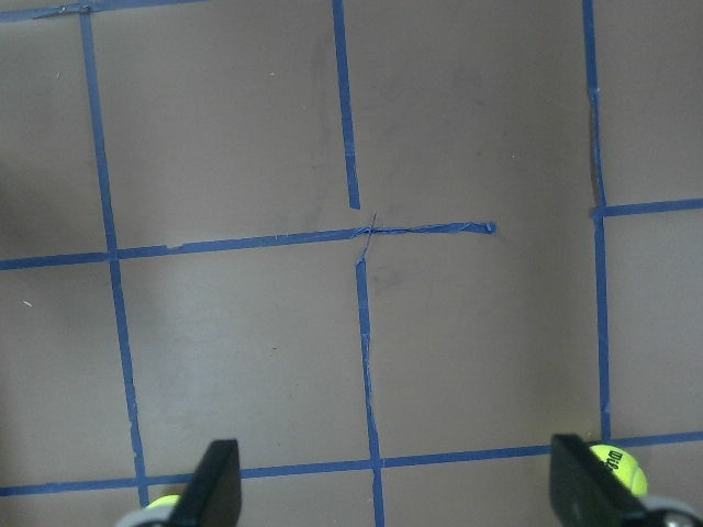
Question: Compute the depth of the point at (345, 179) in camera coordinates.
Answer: approximately 49.7 cm

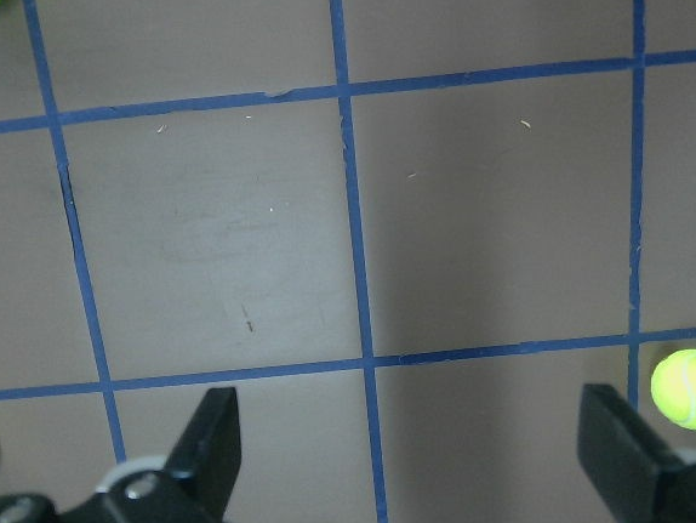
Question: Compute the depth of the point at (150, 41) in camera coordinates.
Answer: approximately 45.6 cm

